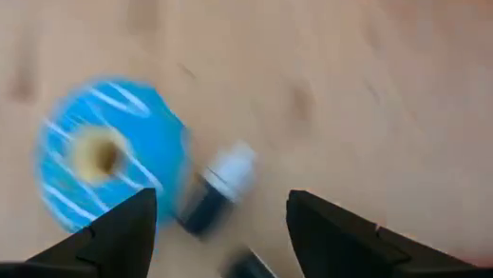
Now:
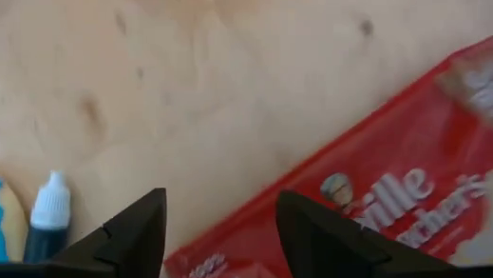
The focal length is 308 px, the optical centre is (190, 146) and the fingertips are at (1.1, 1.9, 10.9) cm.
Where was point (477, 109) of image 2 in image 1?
out of view
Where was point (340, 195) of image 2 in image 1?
out of view
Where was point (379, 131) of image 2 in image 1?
out of view
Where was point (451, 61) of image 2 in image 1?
out of view
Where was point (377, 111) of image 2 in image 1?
out of view
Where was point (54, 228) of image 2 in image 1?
[228, 195]
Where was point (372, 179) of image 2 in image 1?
out of view
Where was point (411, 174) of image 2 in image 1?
out of view
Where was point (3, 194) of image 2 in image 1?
[190, 142]
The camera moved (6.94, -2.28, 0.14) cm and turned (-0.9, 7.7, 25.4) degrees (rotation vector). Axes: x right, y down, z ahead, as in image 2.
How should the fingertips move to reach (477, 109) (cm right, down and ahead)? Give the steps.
Same point in image 1: out of view, so can't triangulate
Depth by eye: about 10.7 cm
Right of the camera = (x - centre x) * depth / focal length = (477 - 190) * 10.7 / 308 = 10.0 cm
Down from the camera = (y - centre y) * depth / focal length = (109 - 146) * 10.7 / 308 = -1.3 cm
From the fingertips = (right, down, depth) - fingertips = (10.0, -1.3, 10.7) - (1.1, 1.9, 10.9) = (8.9, -3.2, -0.2) cm
Would closing now pinch that exact spot? no
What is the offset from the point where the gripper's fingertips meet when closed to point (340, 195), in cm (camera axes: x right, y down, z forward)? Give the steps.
Same point in image 1: out of view, so can't triangulate
Depth by eye: about 11.6 cm
Right of the camera = (x - centre x) * depth / focal length = (340 - 190) * 11.6 / 308 = 5.6 cm
Down from the camera = (y - centre y) * depth / focal length = (195 - 146) * 11.6 / 308 = 1.8 cm
From the fingertips = (right, down, depth) - fingertips = (5.6, 1.8, 11.6) - (1.1, 1.9, 10.9) = (4.5, -0.1, 0.7) cm
Would closing now pinch that exact spot? maybe
